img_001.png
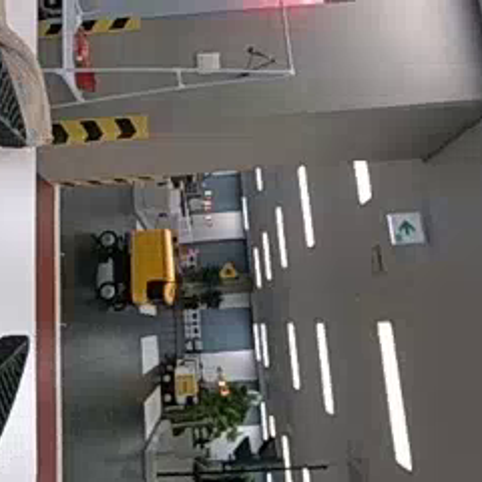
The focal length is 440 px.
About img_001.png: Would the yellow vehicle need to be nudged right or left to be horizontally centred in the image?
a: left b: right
b
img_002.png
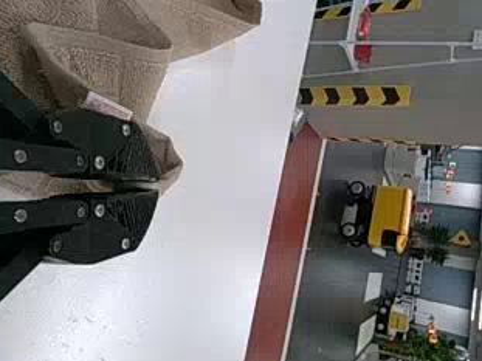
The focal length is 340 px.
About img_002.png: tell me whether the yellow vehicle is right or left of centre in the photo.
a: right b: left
a
